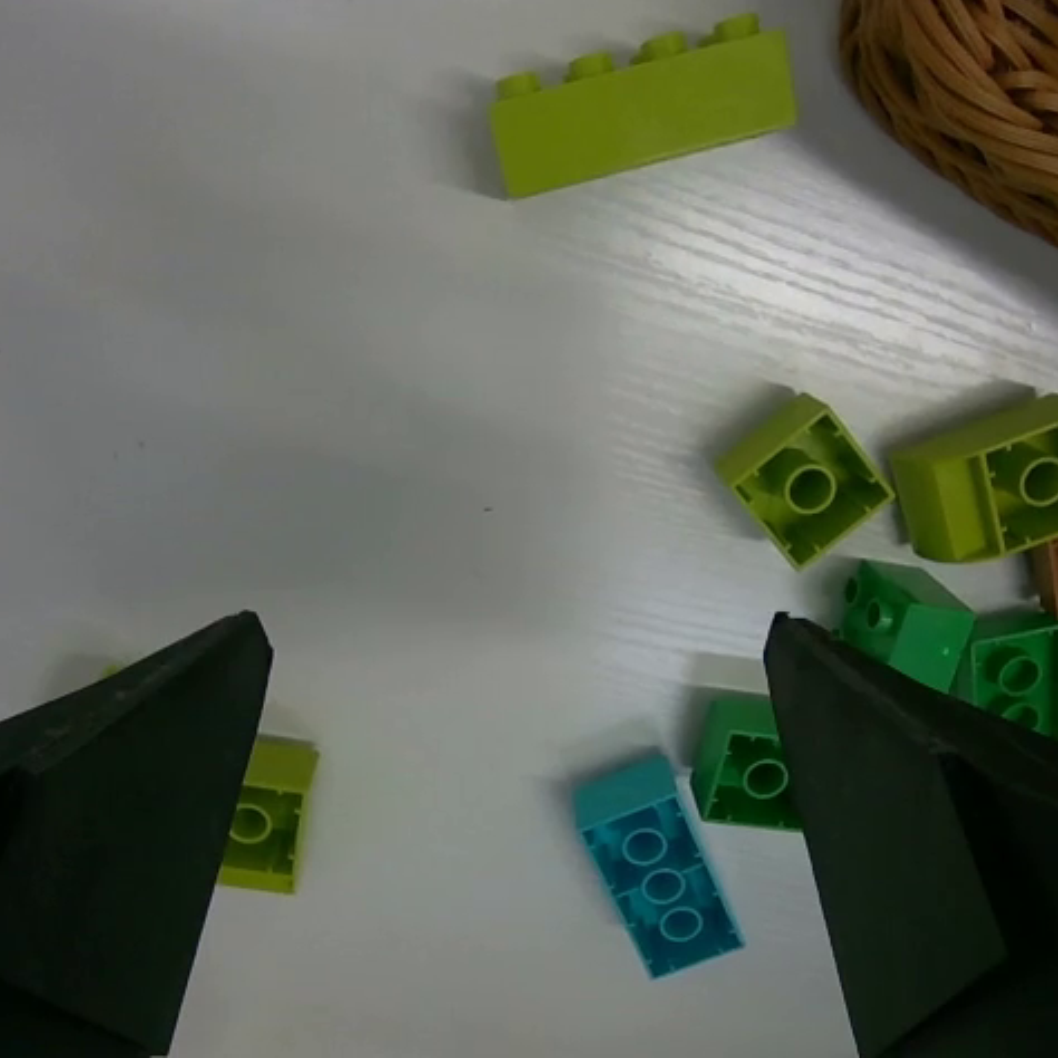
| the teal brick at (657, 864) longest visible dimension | 68 millimeters |
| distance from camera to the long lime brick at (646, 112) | 181 millimeters |
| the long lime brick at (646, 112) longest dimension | 64 millimeters |
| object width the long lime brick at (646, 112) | 21 millimeters |
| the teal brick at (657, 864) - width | 31 millimeters |
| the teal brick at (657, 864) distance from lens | 259 millimeters |
